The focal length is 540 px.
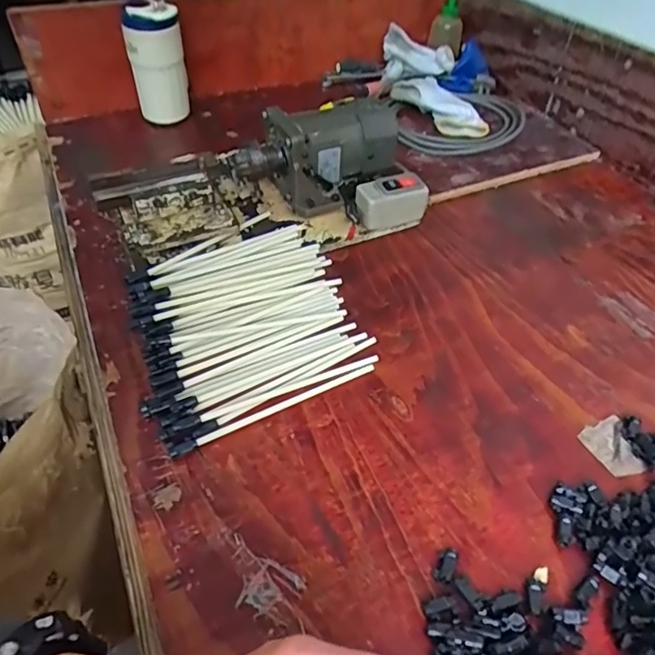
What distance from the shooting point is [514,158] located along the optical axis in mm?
778

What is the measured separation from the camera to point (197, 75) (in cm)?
90.5

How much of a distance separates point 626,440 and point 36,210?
88.4 cm

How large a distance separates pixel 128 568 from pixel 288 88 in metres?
0.791

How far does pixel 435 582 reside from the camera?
15.03 inches

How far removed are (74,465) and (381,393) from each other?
1.075ft

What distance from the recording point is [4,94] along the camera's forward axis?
3.116 ft

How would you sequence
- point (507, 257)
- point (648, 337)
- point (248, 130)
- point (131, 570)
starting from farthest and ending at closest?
point (248, 130) > point (507, 257) > point (648, 337) > point (131, 570)

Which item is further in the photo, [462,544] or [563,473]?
[563,473]

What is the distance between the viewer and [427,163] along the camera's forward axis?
30.19 inches

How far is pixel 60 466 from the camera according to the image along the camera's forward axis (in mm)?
533

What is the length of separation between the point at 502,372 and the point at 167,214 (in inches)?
16.17

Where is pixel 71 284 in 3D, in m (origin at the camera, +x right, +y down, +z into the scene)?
(-0.286, -0.049, 0.600)

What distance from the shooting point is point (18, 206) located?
0.870m

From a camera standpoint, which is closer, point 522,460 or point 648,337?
point 522,460

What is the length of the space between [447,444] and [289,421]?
0.140 meters

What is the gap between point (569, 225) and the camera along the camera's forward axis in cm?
69.0

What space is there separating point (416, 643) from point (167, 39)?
714 mm

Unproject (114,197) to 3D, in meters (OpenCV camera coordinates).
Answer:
(-0.242, -0.148, 0.609)

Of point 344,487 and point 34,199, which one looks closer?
point 344,487

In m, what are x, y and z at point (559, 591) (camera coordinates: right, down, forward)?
(0.164, 0.187, 0.381)

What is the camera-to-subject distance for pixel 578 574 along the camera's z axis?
389 mm

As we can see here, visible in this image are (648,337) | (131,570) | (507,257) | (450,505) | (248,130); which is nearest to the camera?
(131,570)
